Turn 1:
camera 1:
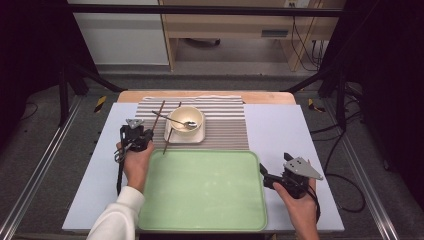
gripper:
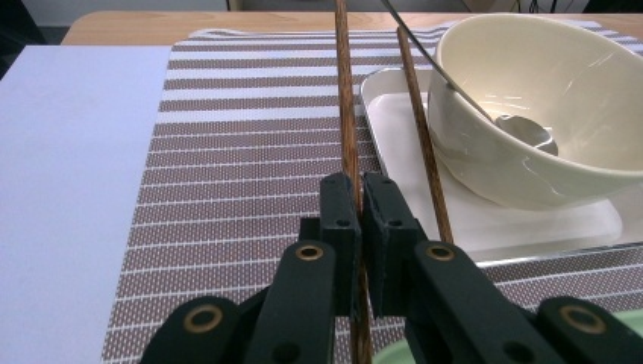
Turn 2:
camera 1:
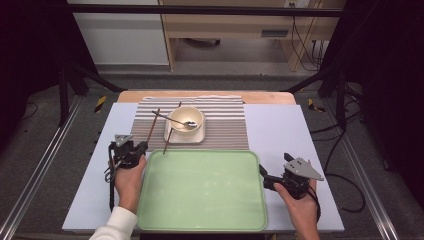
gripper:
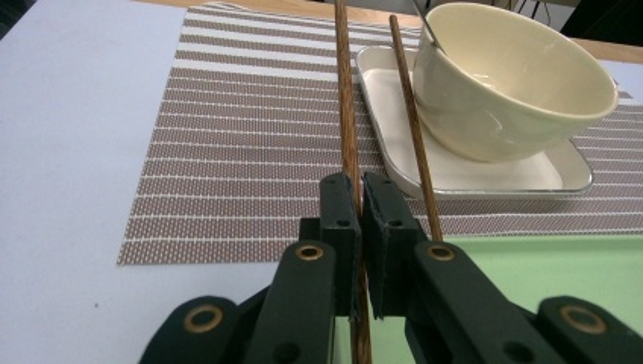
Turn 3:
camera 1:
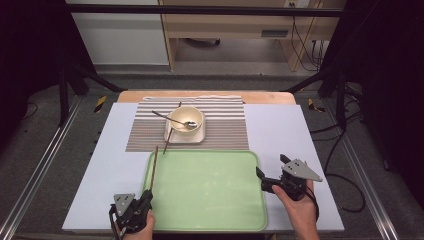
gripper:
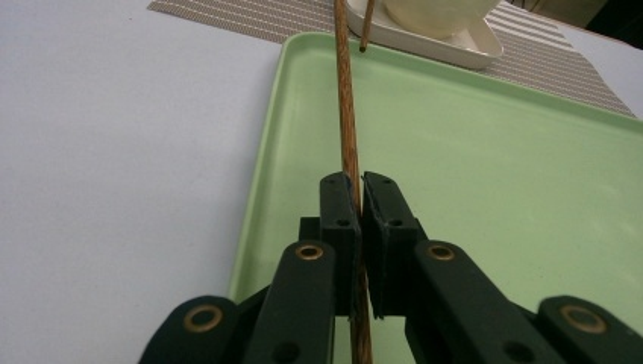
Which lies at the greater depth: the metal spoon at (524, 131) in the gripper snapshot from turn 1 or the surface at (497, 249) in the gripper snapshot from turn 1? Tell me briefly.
That's the metal spoon at (524, 131) in the gripper snapshot from turn 1.
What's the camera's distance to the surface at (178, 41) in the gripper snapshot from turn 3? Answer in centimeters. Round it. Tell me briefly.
It's 20 centimetres away.
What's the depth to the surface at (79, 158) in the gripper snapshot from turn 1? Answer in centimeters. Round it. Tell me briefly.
Maybe 19 centimetres.
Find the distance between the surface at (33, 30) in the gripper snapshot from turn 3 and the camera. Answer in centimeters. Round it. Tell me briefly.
Roughly 18 centimetres from the viewpoint.
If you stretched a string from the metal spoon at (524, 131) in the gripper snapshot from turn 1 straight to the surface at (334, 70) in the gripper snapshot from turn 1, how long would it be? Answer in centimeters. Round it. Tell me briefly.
approx 14 centimetres
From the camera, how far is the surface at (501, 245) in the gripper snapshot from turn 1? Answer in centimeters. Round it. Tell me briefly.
18 centimetres from the camera.
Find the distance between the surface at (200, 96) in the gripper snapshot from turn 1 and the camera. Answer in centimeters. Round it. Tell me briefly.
Looks like 23 centimetres.
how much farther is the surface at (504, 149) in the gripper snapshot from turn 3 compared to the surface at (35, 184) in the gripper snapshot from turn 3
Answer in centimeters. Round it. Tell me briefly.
About 9 centimetres further away.
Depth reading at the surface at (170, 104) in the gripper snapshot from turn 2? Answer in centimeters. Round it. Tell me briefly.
21 centimetres from the camera.
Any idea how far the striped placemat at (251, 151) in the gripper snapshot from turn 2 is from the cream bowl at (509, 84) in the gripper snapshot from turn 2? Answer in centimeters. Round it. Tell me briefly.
20 centimetres
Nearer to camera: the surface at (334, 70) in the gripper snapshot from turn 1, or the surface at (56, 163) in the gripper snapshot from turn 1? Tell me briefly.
The surface at (56, 163) in the gripper snapshot from turn 1 is nearer the lens.
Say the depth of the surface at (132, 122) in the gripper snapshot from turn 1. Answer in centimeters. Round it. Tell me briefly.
Around 21 centimetres.
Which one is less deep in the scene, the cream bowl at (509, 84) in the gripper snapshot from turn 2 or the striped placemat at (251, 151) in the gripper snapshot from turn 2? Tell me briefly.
The striped placemat is nearer.
